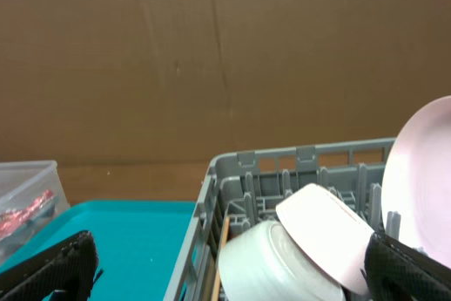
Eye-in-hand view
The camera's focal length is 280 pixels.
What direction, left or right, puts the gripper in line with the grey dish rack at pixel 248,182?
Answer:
Easy: right.
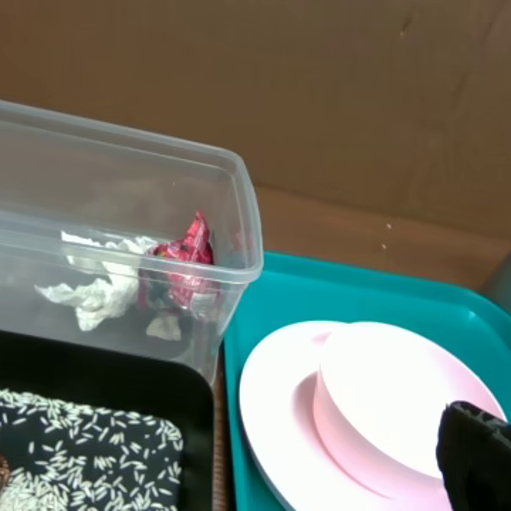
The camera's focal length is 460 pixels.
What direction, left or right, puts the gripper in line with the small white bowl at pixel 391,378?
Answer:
Easy: right.
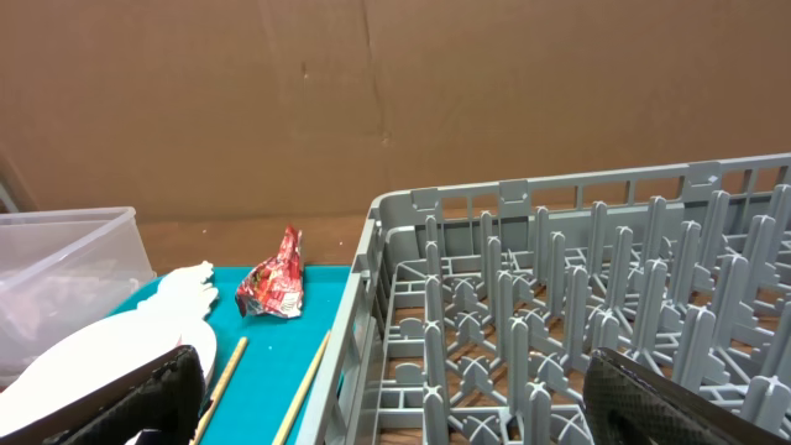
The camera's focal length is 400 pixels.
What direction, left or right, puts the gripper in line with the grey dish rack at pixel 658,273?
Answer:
Easy: right.
